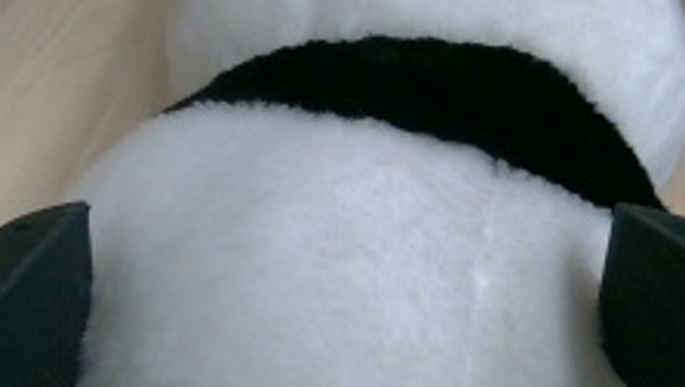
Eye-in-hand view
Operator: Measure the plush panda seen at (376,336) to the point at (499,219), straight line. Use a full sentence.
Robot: The real-world distance between the plush panda seen at (376,336) and the point at (499,219) is approximately 2.8 centimetres.
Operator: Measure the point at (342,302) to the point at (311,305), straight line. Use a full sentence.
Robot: The real-world distance between the point at (342,302) and the point at (311,305) is approximately 0.4 centimetres.
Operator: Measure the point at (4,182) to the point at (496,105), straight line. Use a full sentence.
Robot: The real-world distance between the point at (4,182) and the point at (496,105) is approximately 17.2 centimetres.
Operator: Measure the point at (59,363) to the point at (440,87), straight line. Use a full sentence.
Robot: The real-world distance between the point at (59,363) and the point at (440,87) is approximately 6.7 centimetres.
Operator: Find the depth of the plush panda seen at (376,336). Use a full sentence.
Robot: The estimated depth of the plush panda seen at (376,336) from the camera is 9.3 centimetres.
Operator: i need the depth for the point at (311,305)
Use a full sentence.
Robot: The depth of the point at (311,305) is 9.3 centimetres.
